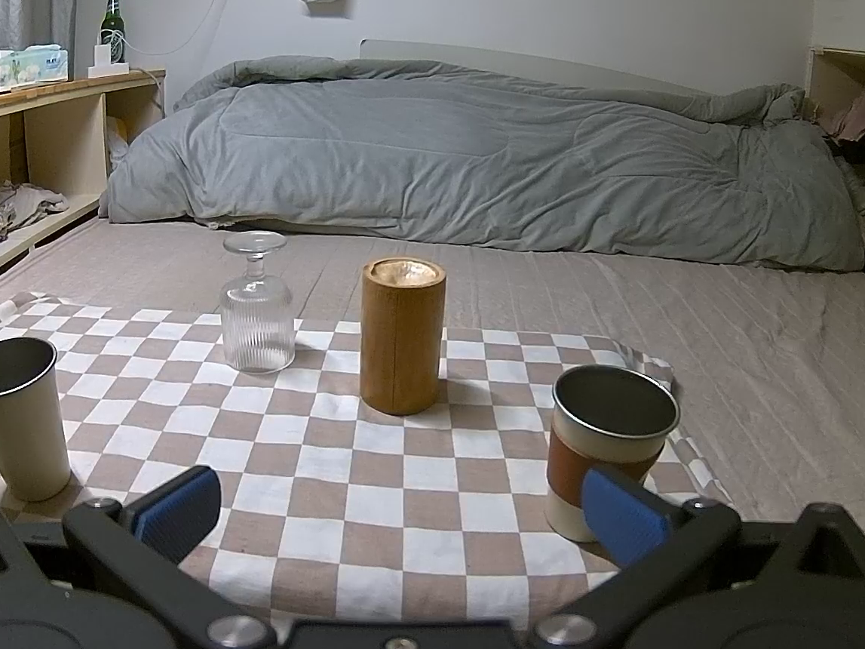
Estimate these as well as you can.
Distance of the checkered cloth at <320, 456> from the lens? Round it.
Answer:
Roughly 0.42m.
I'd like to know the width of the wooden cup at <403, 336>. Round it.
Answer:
Something like 0.07m.
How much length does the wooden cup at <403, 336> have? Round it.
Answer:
Around 0.13m long.
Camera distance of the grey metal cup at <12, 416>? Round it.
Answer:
I'd say 0.29m.
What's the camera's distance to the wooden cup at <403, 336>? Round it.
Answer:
Maybe 0.45m.
